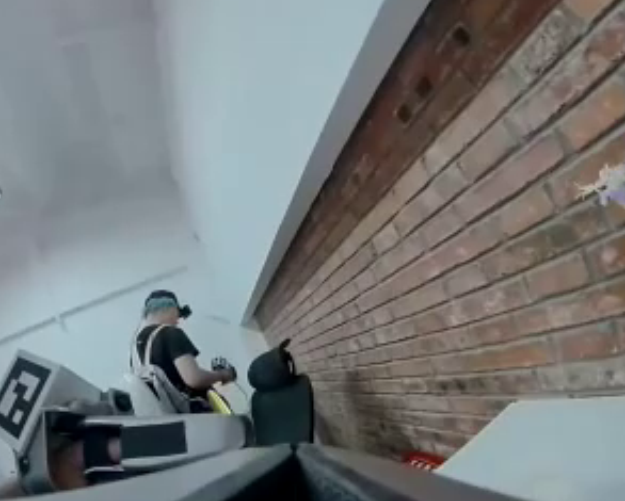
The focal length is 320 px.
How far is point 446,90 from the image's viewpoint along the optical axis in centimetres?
53.5

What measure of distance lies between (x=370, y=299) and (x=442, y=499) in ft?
3.095

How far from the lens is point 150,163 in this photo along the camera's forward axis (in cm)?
281.0

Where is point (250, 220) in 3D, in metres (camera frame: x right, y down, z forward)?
(-0.254, -0.126, 1.316)

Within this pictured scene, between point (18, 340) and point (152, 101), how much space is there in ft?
7.735

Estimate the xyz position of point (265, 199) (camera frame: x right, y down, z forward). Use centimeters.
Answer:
(-15.7, -17.5, 108.3)

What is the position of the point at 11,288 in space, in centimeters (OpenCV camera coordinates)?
(-274.8, 28.0, 225.8)

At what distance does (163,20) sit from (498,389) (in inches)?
86.98

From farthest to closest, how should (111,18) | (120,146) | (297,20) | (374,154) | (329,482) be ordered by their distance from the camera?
(120,146) → (111,18) → (374,154) → (297,20) → (329,482)

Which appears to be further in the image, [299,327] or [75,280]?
[75,280]

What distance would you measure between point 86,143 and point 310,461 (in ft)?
9.651

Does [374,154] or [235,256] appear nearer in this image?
[374,154]

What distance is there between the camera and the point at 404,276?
811 millimetres

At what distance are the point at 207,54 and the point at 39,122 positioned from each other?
1715 millimetres

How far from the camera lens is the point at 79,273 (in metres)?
2.519

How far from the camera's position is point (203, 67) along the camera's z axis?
1.194m

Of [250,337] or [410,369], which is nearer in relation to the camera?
[410,369]

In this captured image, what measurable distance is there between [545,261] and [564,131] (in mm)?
204

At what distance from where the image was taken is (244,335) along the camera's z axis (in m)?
2.709

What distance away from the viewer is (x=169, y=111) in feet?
7.022

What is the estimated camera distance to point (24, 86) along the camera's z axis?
5.047 ft

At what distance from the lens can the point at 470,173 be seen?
1.822 ft

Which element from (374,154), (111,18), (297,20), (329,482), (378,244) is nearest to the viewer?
(329,482)
